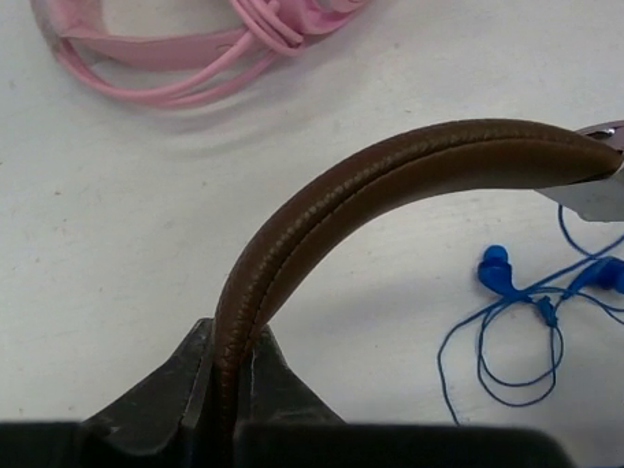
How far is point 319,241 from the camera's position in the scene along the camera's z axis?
114mm

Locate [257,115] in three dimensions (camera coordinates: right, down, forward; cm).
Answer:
(-3.2, -6.8, 31.4)

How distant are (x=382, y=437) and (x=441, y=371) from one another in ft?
0.861

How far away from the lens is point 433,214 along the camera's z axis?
0.968 ft

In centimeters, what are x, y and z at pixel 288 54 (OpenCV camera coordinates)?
(-1.2, -8.9, 27.2)

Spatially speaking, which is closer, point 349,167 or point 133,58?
point 349,167

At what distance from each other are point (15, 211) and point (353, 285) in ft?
0.704

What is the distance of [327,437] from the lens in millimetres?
34

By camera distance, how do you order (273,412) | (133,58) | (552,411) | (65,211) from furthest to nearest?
(65,211) → (133,58) → (552,411) → (273,412)

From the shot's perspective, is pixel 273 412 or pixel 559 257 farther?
pixel 559 257

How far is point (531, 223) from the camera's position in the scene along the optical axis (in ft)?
0.948

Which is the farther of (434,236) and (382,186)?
(434,236)

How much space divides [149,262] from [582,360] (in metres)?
0.236

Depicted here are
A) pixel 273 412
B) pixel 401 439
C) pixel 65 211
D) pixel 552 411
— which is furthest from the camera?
pixel 65 211

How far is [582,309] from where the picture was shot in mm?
280

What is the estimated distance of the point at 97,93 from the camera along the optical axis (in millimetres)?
327

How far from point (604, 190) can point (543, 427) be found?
0.182 m

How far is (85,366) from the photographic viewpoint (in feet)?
0.993

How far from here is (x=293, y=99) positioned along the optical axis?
31.3 cm

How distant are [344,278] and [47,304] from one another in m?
0.180

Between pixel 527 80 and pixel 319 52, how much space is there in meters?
0.112

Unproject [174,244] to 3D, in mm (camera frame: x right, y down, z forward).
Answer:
(-80, 6, 308)

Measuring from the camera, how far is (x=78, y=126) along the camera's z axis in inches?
12.81
